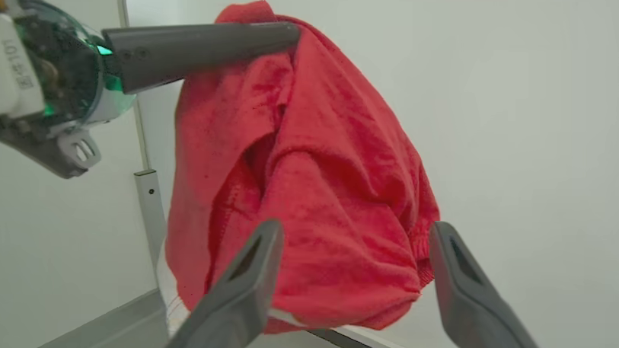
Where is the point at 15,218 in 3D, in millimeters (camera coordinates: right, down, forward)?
(-530, 82, 717)

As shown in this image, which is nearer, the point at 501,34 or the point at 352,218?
the point at 352,218

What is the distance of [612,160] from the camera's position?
16.96 inches

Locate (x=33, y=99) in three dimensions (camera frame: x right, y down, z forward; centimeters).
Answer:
(-9.3, -2.5, 13.7)

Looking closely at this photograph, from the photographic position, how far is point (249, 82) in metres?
0.171

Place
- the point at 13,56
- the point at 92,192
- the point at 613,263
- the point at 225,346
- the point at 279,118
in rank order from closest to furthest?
the point at 225,346 → the point at 13,56 → the point at 279,118 → the point at 613,263 → the point at 92,192

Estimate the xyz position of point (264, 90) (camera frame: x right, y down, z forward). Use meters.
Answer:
(-0.020, -0.036, 0.172)

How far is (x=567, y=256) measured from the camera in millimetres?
488

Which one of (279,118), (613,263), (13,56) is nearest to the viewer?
(13,56)

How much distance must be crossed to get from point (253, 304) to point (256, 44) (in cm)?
12.7

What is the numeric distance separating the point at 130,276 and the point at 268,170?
0.861 meters

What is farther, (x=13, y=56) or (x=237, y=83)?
(x=237, y=83)

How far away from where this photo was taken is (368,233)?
159 millimetres

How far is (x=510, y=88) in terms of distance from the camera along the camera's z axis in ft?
1.638

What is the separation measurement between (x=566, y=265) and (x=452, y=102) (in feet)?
0.986

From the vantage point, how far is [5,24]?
0.433ft

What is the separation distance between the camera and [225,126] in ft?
0.541

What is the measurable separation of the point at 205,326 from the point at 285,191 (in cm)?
8.0

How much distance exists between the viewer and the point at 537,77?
473mm

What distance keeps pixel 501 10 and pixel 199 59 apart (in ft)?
1.561

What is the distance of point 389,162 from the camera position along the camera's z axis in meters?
0.165

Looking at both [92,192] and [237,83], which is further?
[92,192]

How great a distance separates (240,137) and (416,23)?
50.4cm
